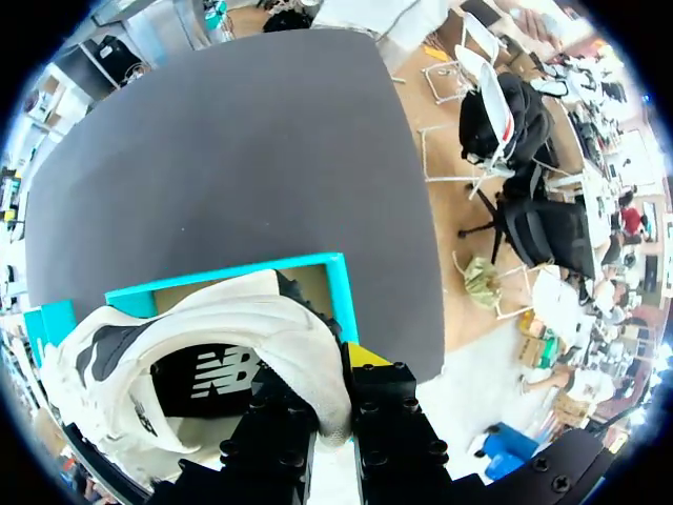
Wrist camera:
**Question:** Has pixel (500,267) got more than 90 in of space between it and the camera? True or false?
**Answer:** False

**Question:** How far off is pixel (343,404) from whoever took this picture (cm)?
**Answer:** About 7.4 cm

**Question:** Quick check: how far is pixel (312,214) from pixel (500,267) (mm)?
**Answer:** About 1653 mm

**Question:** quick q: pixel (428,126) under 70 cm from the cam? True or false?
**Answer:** False

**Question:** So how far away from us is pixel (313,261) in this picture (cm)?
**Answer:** About 25.1 cm

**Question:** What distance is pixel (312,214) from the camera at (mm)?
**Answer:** About 390 mm

